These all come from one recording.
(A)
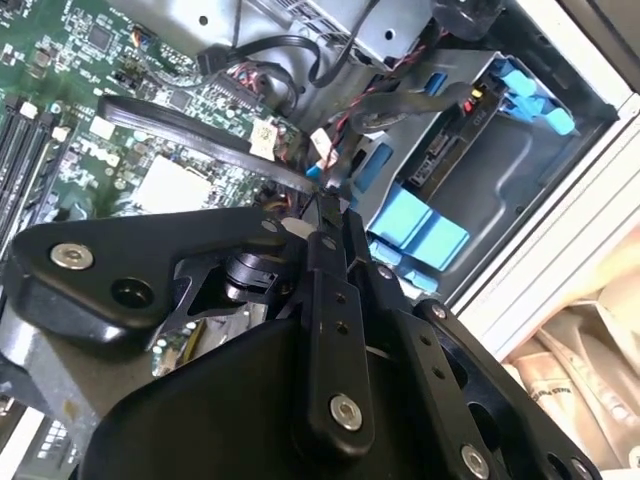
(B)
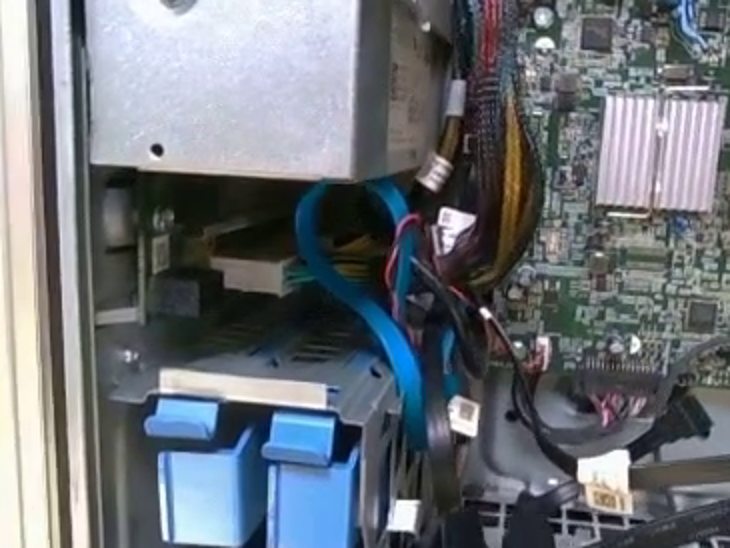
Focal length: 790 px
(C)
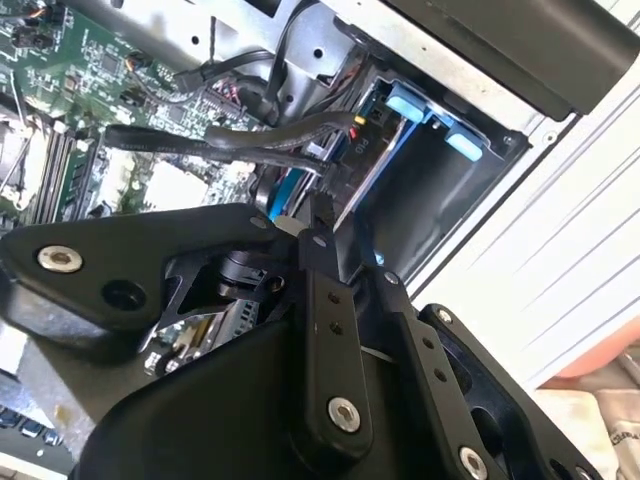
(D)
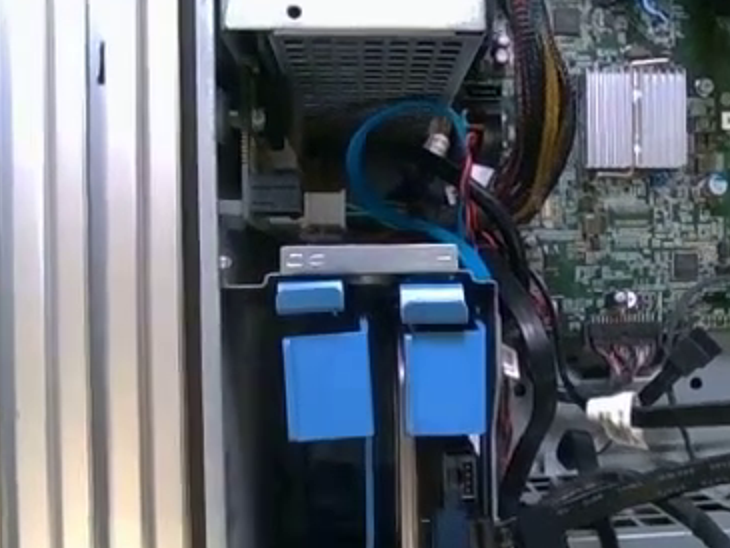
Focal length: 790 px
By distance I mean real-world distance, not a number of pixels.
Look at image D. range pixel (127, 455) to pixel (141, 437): 10 millimetres
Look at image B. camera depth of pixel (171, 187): 219 millimetres
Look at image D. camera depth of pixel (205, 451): 184 millimetres
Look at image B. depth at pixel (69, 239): 188 millimetres
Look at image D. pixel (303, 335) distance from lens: 198 millimetres
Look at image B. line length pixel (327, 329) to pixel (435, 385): 40 millimetres
